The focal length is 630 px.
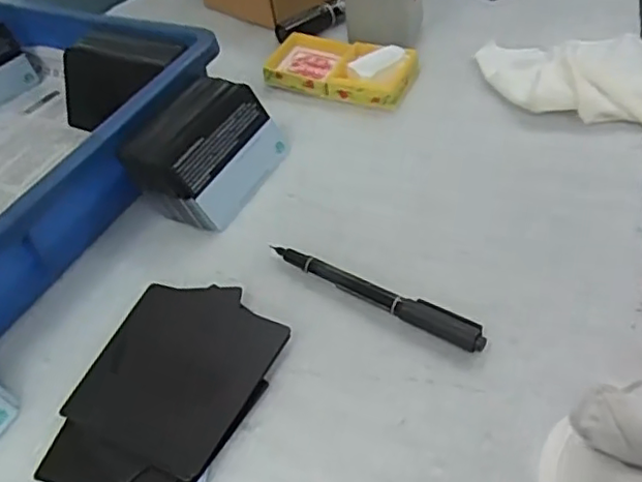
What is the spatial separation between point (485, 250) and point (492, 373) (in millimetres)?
81

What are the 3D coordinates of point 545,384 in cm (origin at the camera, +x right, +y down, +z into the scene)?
(10.6, 6.8, 29.3)

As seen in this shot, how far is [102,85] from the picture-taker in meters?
0.454

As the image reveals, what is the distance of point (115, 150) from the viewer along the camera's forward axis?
374 millimetres

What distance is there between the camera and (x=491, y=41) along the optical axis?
0.493 meters

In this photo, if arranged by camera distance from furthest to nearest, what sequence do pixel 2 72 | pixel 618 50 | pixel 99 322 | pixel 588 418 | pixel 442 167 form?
pixel 2 72, pixel 618 50, pixel 442 167, pixel 99 322, pixel 588 418

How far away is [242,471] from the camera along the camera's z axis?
285 millimetres

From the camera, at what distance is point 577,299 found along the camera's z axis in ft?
1.066

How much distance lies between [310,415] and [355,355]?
39mm

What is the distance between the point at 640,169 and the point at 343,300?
20.6 cm

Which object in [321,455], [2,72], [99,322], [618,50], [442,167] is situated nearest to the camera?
[321,455]

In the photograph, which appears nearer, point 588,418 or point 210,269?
point 588,418

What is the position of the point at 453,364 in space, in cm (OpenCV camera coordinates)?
(6.5, 6.1, 30.9)

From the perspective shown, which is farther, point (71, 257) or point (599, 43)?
point (599, 43)

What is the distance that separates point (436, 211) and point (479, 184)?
3.4 cm

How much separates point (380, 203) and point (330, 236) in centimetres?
4.1

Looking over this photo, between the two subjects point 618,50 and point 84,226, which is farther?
point 618,50

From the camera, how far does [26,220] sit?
344mm

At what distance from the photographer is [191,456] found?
289 millimetres

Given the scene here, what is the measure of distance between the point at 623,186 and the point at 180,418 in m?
0.286

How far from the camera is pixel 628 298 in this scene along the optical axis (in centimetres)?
32.3

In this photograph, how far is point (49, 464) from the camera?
29.8cm

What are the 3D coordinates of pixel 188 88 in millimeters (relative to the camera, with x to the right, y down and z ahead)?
(-85, -98, 414)
